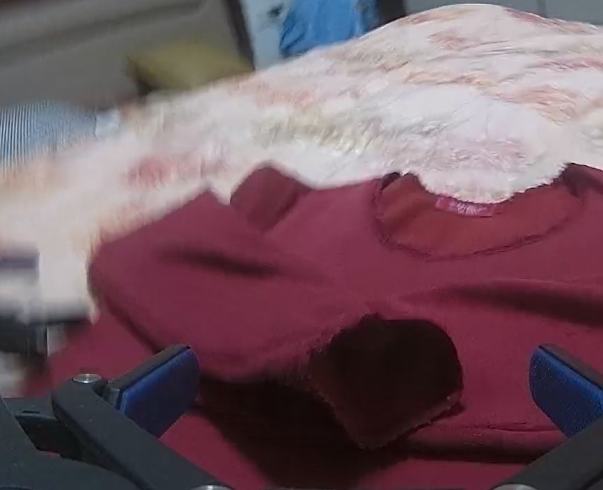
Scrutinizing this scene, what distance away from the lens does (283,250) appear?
0.369m

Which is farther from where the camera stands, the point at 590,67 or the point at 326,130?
the point at 590,67

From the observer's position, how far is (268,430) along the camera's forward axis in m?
0.215

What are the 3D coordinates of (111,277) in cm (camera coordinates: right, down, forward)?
(-14.3, 2.5, 37.4)

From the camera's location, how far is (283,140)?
66.5 cm

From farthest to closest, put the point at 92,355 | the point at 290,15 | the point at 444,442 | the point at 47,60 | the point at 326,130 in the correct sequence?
the point at 290,15 → the point at 47,60 → the point at 326,130 → the point at 92,355 → the point at 444,442

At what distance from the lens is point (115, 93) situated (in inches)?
69.18

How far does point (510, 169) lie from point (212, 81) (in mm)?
1496

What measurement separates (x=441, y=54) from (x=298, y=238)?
38.20 inches

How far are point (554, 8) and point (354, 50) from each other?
63.73 inches

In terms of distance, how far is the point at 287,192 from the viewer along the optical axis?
47.2 cm

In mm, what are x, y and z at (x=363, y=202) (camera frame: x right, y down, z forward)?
(50, -34, 419)

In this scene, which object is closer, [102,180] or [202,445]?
[202,445]

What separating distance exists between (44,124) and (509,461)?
1356 mm

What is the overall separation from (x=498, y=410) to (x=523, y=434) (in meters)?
0.017

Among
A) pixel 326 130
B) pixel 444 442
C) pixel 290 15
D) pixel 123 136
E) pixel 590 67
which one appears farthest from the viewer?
pixel 290 15

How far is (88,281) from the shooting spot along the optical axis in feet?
1.298

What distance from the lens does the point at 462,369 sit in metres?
0.213

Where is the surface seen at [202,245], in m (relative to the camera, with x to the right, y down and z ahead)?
(-0.070, 0.000, 0.369)

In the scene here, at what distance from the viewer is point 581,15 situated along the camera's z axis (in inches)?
87.39

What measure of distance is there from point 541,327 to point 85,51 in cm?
184.5

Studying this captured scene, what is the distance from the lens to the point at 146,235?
41.7 cm

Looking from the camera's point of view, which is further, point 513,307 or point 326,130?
point 326,130
